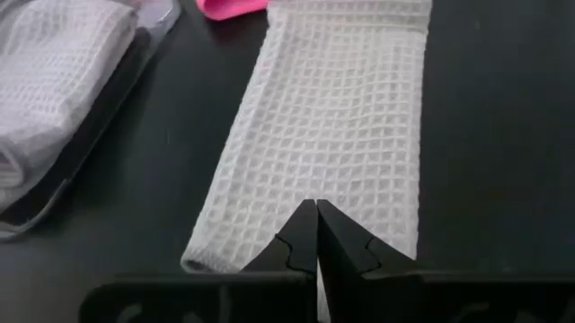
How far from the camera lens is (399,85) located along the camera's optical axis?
0.181 m

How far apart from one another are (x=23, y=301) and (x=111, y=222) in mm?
56

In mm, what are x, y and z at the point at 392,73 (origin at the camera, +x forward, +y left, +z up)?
(186, -65, 59)

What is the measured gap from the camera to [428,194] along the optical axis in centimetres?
15.1

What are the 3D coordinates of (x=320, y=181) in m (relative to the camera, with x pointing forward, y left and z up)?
(0.156, -0.016, -0.009)

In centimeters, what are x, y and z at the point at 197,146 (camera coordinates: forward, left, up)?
(18.7, 6.0, 1.1)

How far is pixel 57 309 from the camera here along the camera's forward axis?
0.150 metres

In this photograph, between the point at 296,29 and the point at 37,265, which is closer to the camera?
the point at 37,265

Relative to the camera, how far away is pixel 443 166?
157mm

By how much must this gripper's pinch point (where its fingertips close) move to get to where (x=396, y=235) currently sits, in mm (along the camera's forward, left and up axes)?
(28, -41, -15)

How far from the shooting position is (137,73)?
0.757 feet

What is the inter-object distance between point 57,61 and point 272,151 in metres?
0.160

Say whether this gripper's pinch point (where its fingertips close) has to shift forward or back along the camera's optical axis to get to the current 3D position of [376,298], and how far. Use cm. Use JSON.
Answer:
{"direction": "back", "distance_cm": 5.8}

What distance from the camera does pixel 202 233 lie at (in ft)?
0.487

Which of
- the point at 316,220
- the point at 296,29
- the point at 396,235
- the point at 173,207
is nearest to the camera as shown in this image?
the point at 316,220

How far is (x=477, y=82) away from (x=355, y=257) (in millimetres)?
171

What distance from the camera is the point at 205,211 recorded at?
156 mm

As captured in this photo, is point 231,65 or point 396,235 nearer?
point 396,235

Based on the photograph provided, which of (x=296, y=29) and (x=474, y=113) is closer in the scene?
(x=474, y=113)

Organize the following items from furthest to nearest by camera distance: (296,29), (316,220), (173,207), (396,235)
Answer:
(296,29) > (173,207) > (396,235) > (316,220)

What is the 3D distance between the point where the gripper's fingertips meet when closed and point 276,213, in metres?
0.046

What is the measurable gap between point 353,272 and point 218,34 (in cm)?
23.2

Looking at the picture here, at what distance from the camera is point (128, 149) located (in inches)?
7.65

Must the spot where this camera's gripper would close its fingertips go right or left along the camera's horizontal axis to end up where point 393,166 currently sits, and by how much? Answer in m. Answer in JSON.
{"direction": "right", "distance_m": 0.045}

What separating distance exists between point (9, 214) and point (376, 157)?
0.701 feet

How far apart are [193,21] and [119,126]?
11.5cm

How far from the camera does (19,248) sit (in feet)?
0.557
